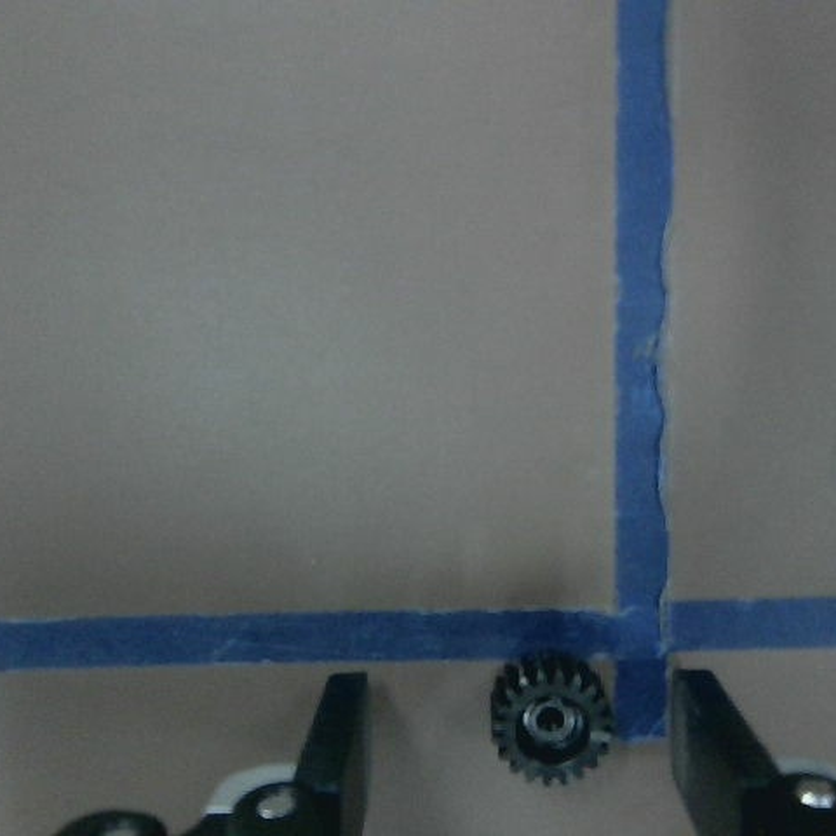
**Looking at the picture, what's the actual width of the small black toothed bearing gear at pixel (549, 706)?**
22 mm

